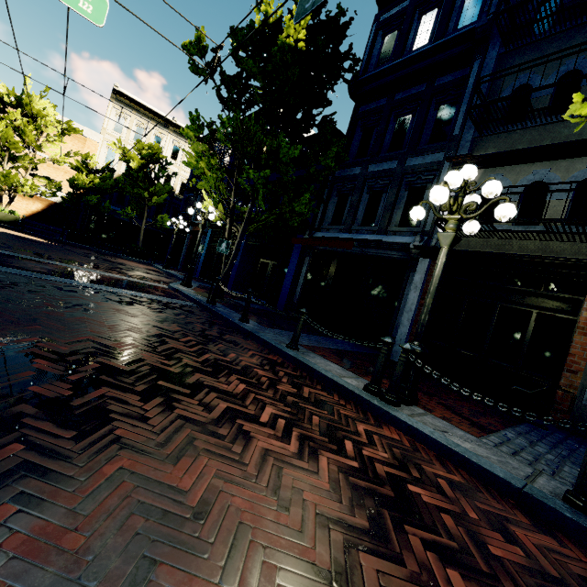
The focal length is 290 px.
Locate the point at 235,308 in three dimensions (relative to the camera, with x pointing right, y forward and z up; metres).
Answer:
(-1.95, 9.81, -0.51)

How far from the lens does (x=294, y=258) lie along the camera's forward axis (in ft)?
42.2

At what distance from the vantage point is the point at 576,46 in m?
6.12

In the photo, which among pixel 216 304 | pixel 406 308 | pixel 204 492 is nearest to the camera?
pixel 204 492

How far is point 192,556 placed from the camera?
1366 mm

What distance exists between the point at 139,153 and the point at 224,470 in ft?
74.6

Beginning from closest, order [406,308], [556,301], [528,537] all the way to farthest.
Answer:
[528,537] < [556,301] < [406,308]

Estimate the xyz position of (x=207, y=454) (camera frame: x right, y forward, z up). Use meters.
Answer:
(-0.62, 2.12, -1.16)

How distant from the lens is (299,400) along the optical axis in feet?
12.0

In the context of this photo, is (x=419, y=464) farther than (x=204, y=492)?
Yes

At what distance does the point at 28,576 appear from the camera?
1114mm

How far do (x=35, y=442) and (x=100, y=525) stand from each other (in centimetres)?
78

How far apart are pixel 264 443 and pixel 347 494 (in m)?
0.75

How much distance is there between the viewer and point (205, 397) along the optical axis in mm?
3006

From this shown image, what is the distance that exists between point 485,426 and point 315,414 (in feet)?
9.78

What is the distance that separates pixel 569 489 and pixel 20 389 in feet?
15.9

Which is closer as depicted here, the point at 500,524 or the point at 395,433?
the point at 500,524

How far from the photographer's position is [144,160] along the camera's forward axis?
19.5m

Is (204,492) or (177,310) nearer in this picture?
(204,492)

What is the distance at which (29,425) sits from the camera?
1.91 m

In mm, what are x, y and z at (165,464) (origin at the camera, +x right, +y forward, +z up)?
(-829, 1901, -1108)

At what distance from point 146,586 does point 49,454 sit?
1.01 metres

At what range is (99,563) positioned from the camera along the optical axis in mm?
1227
